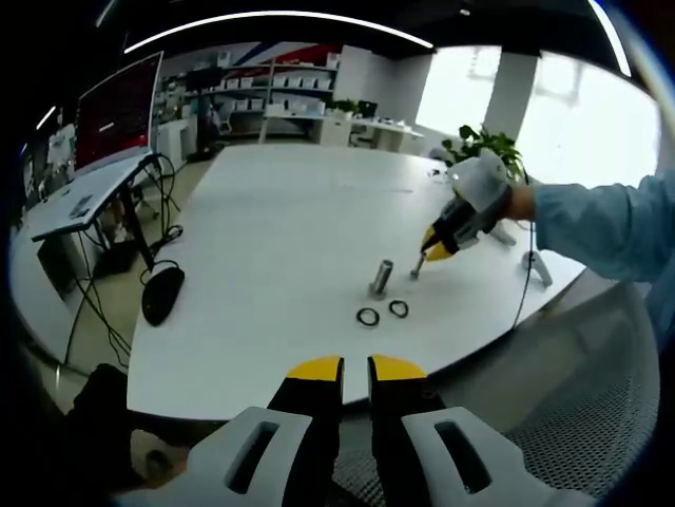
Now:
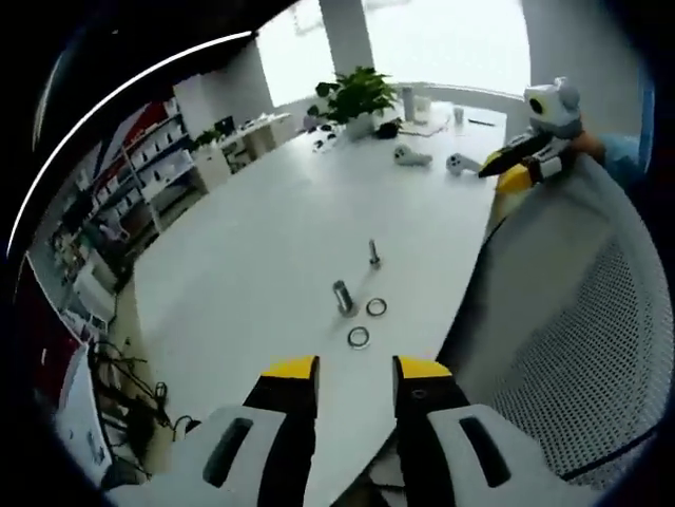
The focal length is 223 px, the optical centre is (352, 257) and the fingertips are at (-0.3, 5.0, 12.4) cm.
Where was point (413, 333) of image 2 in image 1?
[418, 346]
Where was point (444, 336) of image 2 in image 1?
[442, 366]
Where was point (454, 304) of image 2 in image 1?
[460, 352]
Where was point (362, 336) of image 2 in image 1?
[372, 318]
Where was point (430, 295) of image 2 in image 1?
[447, 331]
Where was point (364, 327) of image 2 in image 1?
[378, 314]
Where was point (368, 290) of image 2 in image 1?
[399, 290]
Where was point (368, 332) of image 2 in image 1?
[379, 319]
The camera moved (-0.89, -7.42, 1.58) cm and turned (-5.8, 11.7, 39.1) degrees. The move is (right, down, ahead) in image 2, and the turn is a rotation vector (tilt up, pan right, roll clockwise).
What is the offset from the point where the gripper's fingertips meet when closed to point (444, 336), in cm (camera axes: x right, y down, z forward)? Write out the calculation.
Match in image 1: (442, 366)
Lens distortion: too large to triangulate
Estimated depth ≈ 29.4 cm
Right of the camera ≈ 13.5 cm
Down from the camera ≈ 11.6 cm
Offset = (right, down, depth) - fingertips = (13.5, 11.6, 29.4) - (-0.3, 5.0, 12.4) = (13.8, 6.6, 17.0) cm
Between the fingers? no
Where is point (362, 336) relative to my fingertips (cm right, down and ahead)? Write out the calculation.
Match in image 1: (372, 318)
Lens distortion: small
With the camera's turn undone = (372, 318) rotated by (5.8, -11.7, -39.1) degrees = (355, 285)
Parallax in y = 285 - 336 = -51 px
Pixels from centre = 285 - 257 = 28 px
Depth = (focal length · move down - pixels from centre · move ahead) / parallax = (223 · (-7.42) - 28 · 1.58) / (-51) = (-1654.66 - 44.24) / (-51) = -1698.9 / (-51) = 33.3 cm
Right of the camera ≈ 1.5 cm
Down from the camera ≈ 12.3 cm
Offset = (right, down, depth) - fingertips = (1.5, 12.3, 33.3) - (-0.3, 5.0, 12.4) = (1.8, 7.3, 20.9) cm
Between the fingers? no
